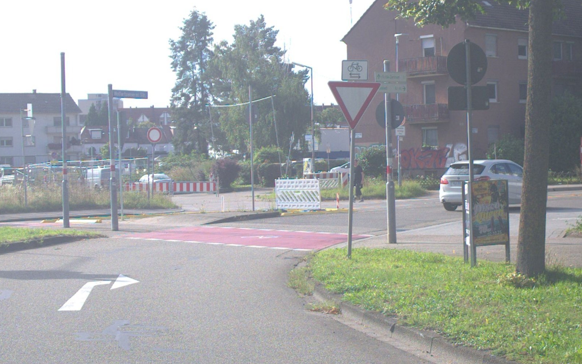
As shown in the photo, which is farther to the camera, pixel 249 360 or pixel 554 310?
pixel 554 310

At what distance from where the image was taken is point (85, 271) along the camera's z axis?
18.9 meters

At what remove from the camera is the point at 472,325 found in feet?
35.9

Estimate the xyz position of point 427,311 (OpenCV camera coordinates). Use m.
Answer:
(1.30, 1.23, 11.94)

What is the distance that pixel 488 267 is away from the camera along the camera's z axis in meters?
17.2

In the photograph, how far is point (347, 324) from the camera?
1227 cm

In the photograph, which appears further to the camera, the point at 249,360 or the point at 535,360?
the point at 249,360

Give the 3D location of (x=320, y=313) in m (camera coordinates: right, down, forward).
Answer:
(0.31, 1.38, 13.19)

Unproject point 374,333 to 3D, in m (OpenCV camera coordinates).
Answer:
(0.78, 1.40, 11.68)

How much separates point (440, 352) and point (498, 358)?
3.49 ft

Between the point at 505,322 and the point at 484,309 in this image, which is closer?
the point at 505,322

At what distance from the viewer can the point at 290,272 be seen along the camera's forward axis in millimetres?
18466

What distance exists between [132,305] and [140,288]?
6.87ft

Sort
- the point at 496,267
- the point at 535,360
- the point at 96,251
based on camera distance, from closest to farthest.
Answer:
1. the point at 535,360
2. the point at 496,267
3. the point at 96,251

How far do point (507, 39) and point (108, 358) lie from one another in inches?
2700

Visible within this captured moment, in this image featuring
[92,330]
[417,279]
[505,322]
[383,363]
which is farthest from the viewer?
[417,279]

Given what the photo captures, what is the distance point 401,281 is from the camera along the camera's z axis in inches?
598

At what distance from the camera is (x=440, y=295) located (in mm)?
13596

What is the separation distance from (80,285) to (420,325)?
7.15 metres

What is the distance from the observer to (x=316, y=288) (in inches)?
607

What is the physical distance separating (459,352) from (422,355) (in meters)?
0.60

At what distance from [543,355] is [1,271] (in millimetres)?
11914

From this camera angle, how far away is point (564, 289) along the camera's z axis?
1373cm
